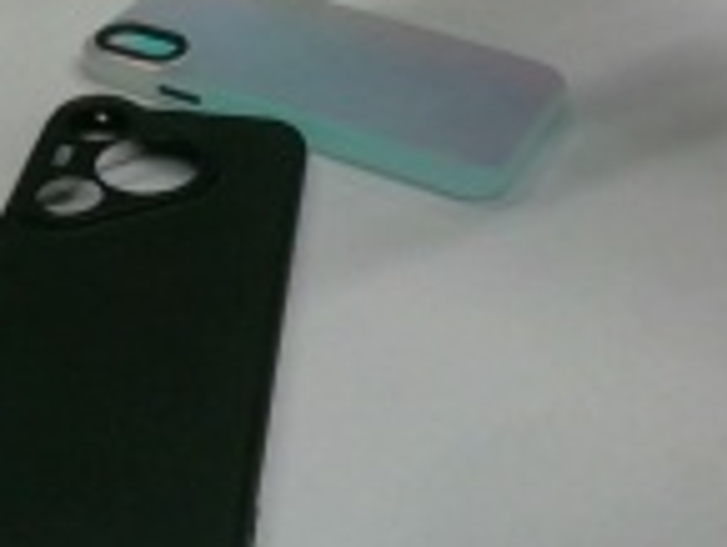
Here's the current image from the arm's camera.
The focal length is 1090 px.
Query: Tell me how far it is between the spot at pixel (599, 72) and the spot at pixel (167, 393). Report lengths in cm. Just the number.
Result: 20.9
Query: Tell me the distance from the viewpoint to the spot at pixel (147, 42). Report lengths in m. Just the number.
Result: 0.349
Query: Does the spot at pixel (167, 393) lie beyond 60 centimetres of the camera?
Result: No.
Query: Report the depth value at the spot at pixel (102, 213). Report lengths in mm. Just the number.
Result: 275
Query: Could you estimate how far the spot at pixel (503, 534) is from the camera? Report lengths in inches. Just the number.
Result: 9.0
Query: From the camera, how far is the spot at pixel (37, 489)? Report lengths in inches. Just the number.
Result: 8.3
